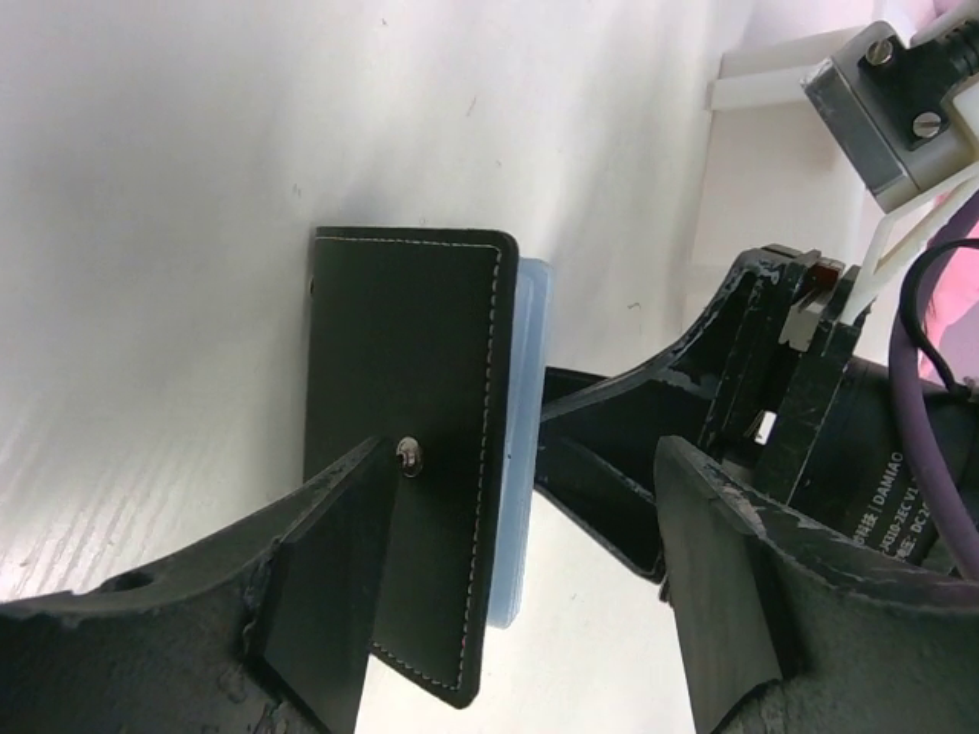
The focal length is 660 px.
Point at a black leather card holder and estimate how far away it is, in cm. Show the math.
Pixel: (412, 286)
Edges: (394, 668), (416, 230)
Apparent span = √((416 − 394)² + (668 − 230)²) = 439 px
Actual span ≈ 10.4 cm
Depth = focal length × actual span ÷ apparent span = 660 × 10.4 ÷ 439 = 15.6 cm
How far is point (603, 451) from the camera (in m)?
0.21
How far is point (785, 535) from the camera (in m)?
0.09
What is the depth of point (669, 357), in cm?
18.6
